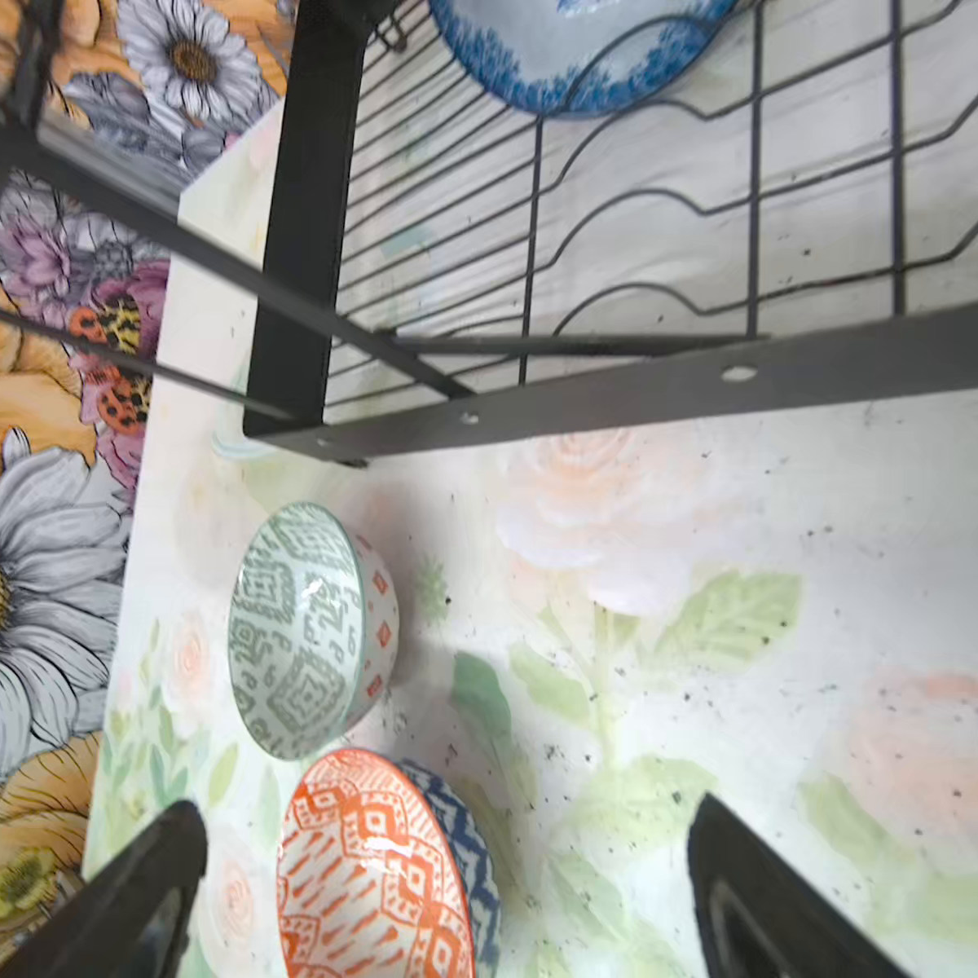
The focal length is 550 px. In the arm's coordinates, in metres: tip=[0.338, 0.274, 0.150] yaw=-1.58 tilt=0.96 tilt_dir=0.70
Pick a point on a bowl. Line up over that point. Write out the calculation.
Bowl: at (314, 602)
Where the gripper would land: (701, 731)
Error right in the image ≈ -0.208 m
Error up in the image ≈ 0.051 m
Image right, in the arm's axes = (cos(yaw), sin(yaw)) = (cos(-1.58), sin(-1.58)) = (-0.009, -1.000)
Image up, in the arm's axes = (-sin(yaw), cos(yaw)) = (1.000, -0.009)
Move = error right · image right + error up · image up = -0.208 · (-0.009, -1.000) + 0.051 · (1.000, -0.009) = (0.053, 0.208) m
Goal = tip + move = (0.338, 0.274) + (0.053, 0.208) = (0.391, 0.482) m
Distance to move = √(0.053² + 0.208²) = 0.215 m
Lined up before the move (within 0.02 m)? 0.215 ≥ 0.02, so no
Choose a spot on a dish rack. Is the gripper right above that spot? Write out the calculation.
Dish rack: at (422, 229)
Where the gripper would land: (701, 731)
Error right in the image ≈ -0.132 m
Error up in the image ≈ 0.257 m
Image right, in the arm's axes = (cos(yaw), sin(yaw)) = (cos(-1.58), sin(-1.58)) = (-0.009, -1.000)
Image up, in the arm's axes = (-sin(yaw), cos(yaw)) = (1.000, -0.009)
Move = error right · image right + error up · image up = -0.132 · (-0.009, -1.000) + 0.257 · (1.000, -0.009) = (0.258, 0.130) m
Goal = tip + move = (0.338, 0.274) + (0.258, 0.130) = (0.596, 0.404) m
Distance to move = √(0.258² + 0.130²) = 0.289 m
Lined up (within 0.02 m)? 0.289 ≥ 0.02, so no
